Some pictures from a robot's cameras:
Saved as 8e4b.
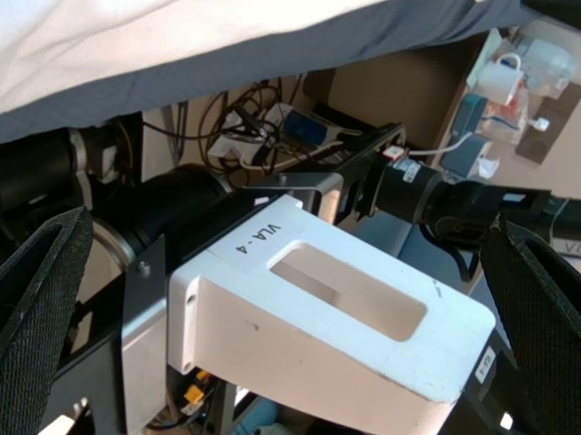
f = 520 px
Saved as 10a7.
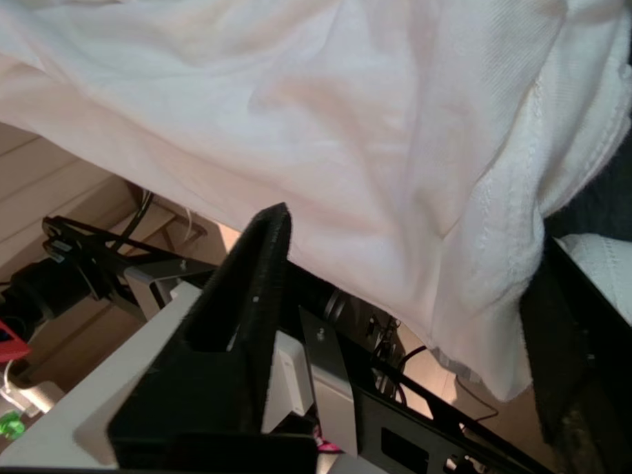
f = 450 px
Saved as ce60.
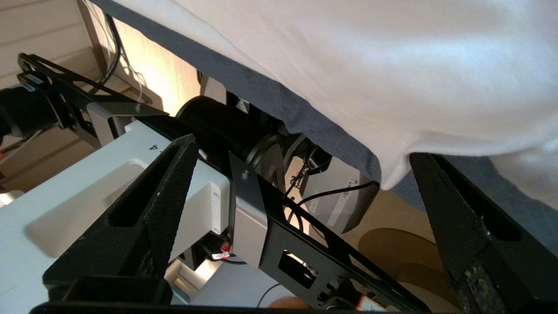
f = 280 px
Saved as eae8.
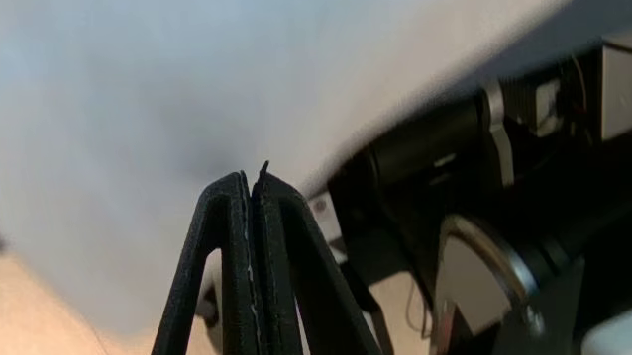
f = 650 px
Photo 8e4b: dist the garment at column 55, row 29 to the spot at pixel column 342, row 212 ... 586 mm
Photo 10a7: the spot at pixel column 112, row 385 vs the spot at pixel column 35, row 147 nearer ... The spot at pixel column 112, row 385
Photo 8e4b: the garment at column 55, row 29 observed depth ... 150 mm
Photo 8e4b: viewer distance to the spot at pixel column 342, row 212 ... 718 mm
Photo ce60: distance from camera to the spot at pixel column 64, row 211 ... 357 mm
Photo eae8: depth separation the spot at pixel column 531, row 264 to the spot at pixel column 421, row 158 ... 291 mm
